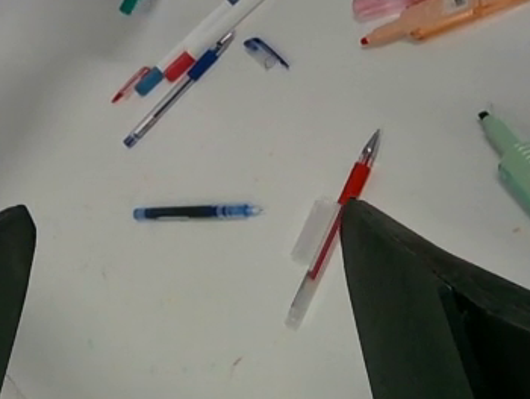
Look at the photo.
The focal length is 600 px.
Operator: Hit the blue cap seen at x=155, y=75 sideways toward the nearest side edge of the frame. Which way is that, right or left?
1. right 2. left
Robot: 2
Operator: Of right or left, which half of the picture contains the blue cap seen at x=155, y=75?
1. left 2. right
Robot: 1
